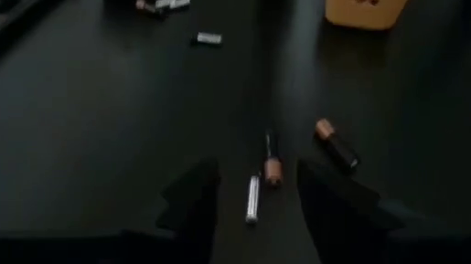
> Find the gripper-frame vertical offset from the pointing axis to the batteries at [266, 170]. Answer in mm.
It's 67mm down.
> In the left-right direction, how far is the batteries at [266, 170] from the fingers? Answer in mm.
19mm right to line up with the batteries at [266, 170].
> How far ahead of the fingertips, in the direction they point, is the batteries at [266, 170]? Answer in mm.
114mm forward.
